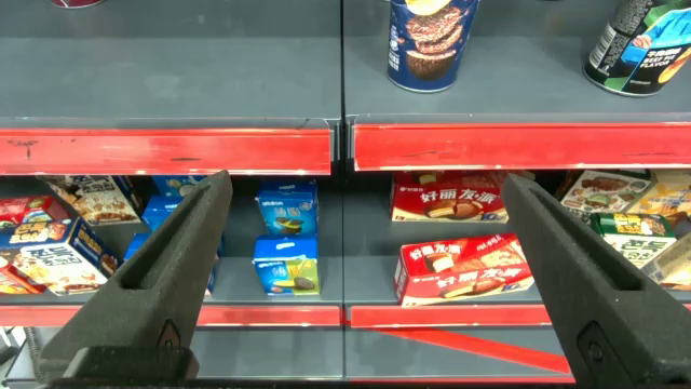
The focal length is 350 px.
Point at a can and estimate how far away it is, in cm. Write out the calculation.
Location: (430, 22)
Endpoints: (389, 44), (464, 46)
Span in pixels = √((464 - 389)² + (46 - 44)²) = 75 px
True span ≈ 5.7 cm
Distance = focal length · true span / span in pixels = 350 · 5.7 / 75 = 26.6 cm
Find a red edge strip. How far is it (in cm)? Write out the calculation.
Location: (498, 145)
Endpoints: (522, 123), (522, 168)
Span in pixels = 168 - 123 = 45 px
True span ≈ 3.6 cm
Distance = focal length · true span / span in pixels = 350 · 3.6 / 45 = 28.0 cm
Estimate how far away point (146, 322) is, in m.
0.068
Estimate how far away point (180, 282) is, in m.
0.083
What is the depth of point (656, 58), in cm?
25.8
